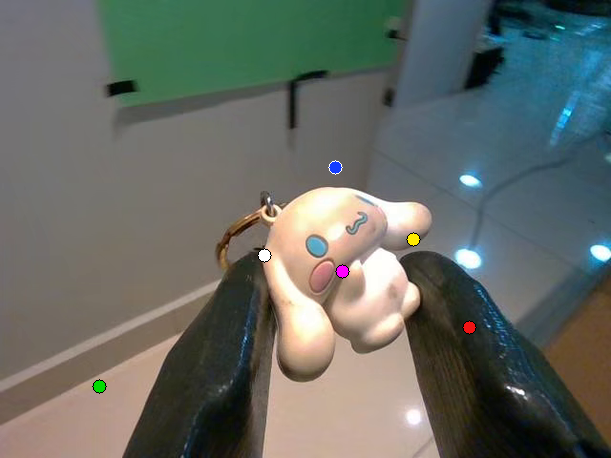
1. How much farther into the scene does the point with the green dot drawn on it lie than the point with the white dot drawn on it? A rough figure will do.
0.73 meters
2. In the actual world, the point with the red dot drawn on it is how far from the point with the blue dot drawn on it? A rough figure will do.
0.91 meters
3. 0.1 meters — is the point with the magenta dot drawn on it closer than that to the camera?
yep
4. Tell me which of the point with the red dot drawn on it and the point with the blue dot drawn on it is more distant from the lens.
the point with the blue dot drawn on it
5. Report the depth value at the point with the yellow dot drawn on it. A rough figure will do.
0.10 meters
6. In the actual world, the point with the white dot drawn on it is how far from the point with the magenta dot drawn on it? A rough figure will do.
0.02 meters
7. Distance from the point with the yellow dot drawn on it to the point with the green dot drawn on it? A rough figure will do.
0.92 meters
